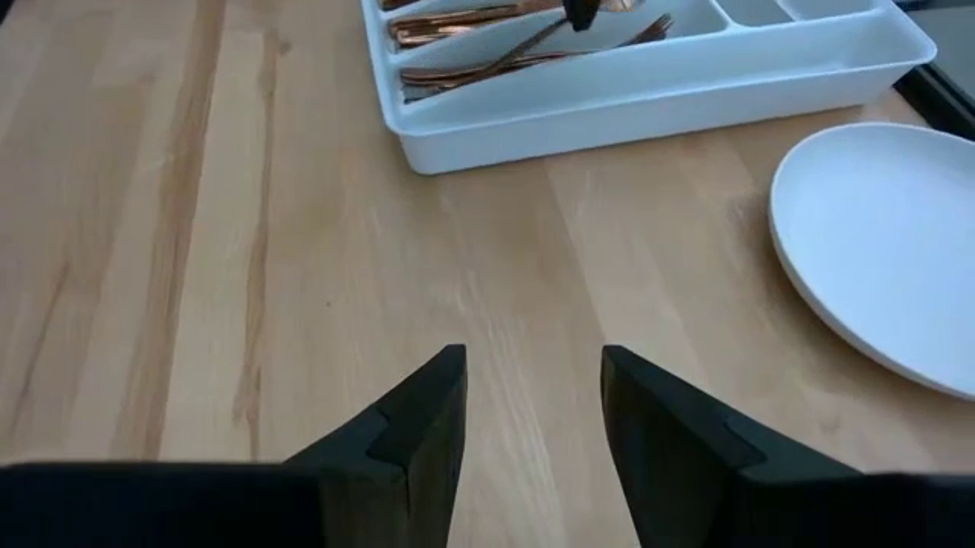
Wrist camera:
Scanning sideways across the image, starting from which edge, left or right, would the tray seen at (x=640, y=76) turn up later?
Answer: left
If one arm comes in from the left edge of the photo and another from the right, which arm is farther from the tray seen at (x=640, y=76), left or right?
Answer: left
